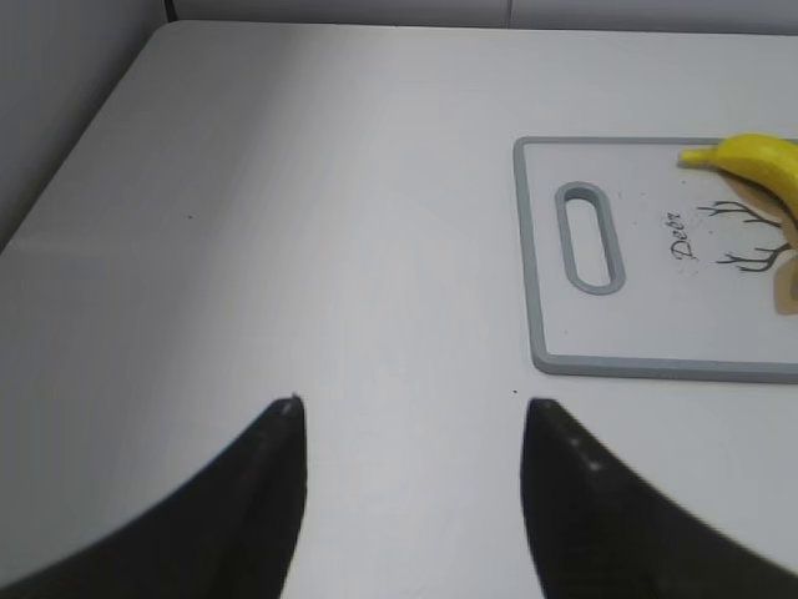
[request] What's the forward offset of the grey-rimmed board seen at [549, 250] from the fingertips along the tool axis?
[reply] The grey-rimmed board seen at [549, 250]: 0.324 m.
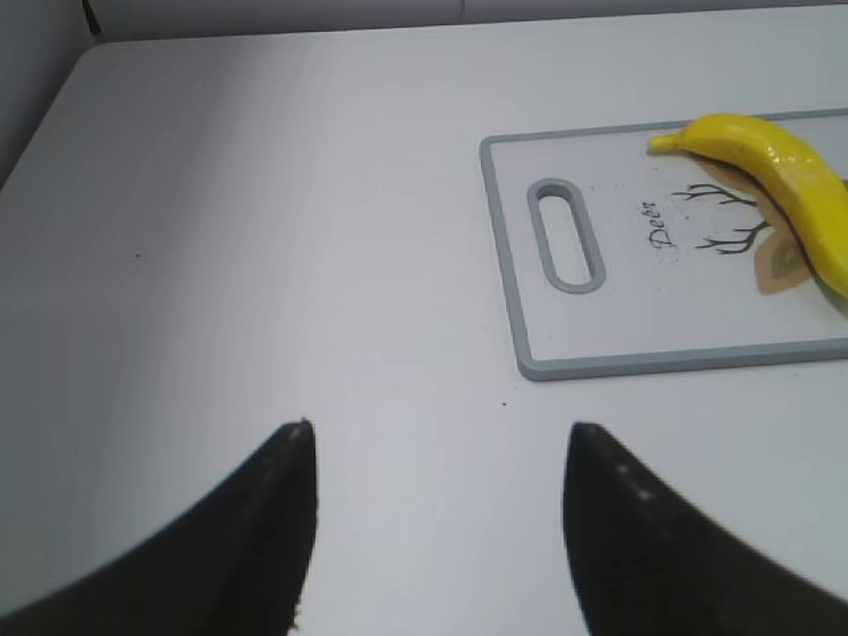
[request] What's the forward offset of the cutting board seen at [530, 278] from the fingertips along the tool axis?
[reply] The cutting board seen at [530, 278]: 0.311 m.
